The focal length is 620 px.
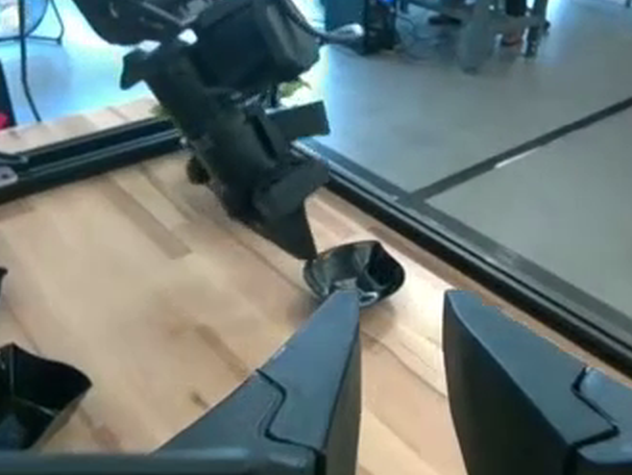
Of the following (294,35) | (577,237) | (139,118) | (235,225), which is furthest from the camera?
(577,237)

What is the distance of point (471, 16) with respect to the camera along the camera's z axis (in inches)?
136.56

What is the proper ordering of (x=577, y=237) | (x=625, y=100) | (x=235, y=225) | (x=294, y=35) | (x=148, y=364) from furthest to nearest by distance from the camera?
(x=625, y=100), (x=577, y=237), (x=235, y=225), (x=148, y=364), (x=294, y=35)

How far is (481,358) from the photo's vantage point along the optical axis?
85 mm

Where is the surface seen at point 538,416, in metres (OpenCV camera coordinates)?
(0.024, 0.019, 0.067)

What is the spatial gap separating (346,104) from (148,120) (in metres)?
2.400

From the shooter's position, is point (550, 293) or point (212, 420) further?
point (550, 293)

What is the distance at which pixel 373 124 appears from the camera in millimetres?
2972

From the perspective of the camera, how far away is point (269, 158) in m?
0.509

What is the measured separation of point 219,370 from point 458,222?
1863 millimetres

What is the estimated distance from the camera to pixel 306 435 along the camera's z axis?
62 mm

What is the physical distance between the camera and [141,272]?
60.7cm

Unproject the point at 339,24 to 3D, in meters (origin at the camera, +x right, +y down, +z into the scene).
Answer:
(0.149, -1.317, 3.818)

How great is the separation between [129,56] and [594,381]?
48.0cm

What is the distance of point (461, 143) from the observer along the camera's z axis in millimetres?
2800

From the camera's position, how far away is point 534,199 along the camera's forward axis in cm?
240.1

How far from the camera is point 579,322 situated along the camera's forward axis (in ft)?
1.732

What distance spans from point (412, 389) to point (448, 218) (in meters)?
1.858

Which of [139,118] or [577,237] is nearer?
[139,118]

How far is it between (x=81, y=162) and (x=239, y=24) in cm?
38.2

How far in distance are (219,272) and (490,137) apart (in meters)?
2.482

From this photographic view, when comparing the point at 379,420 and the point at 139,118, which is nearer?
the point at 379,420

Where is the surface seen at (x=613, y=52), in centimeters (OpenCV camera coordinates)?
(194.9, -120.6, 391.7)
